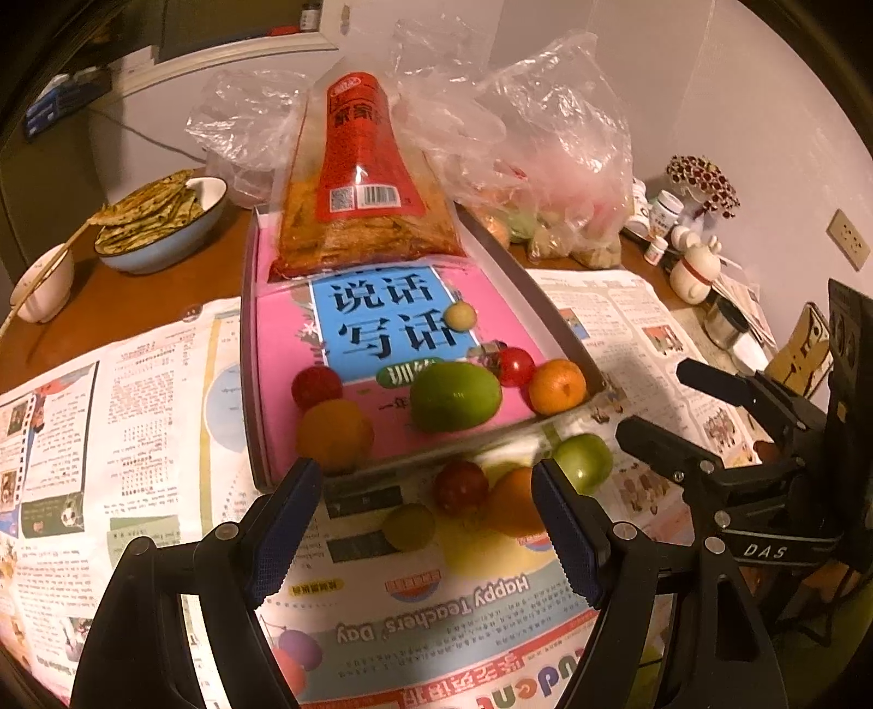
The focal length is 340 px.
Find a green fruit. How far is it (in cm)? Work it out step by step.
Pixel: (453, 395)
Endpoints: (410, 397), (501, 397)
Apparent size = 501 - 410 = 91 px
True size ~ 5.1 cm
Depth = focal length * true size / apparent size = 340 * 5.1 / 91 = 19.1 cm
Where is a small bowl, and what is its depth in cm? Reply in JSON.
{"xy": [165, 252], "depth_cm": 24.7}
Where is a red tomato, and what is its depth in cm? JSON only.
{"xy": [314, 385], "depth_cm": 18.3}
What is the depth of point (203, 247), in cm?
30.0
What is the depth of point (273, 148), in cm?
30.2
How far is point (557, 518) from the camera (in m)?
0.089
